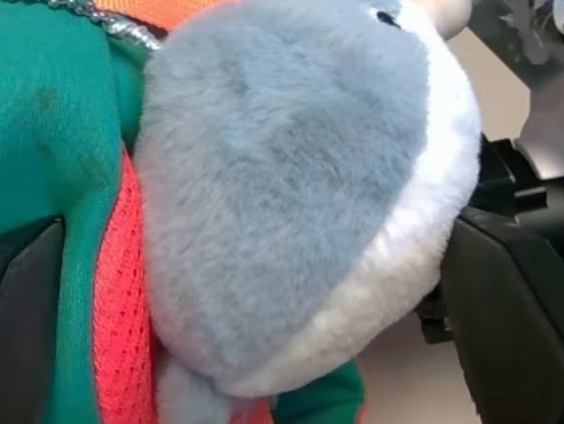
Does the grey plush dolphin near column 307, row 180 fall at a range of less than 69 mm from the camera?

No.

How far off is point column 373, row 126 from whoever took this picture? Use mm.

115 mm.

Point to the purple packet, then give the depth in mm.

No purple packet in this image.

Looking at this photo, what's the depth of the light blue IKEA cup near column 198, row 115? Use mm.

No light blue IKEA cup visible.

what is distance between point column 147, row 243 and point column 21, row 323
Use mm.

31 mm.

